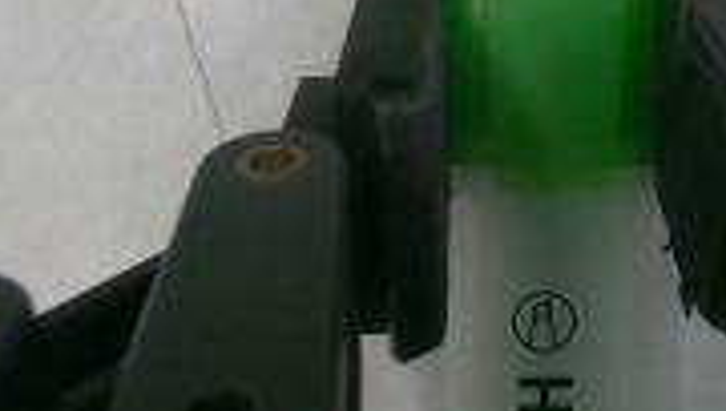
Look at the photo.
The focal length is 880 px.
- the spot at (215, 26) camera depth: 0.113 meters.
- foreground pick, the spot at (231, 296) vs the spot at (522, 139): The spot at (231, 296).
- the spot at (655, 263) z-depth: 0.099 meters.
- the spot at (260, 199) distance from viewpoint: 0.074 meters.
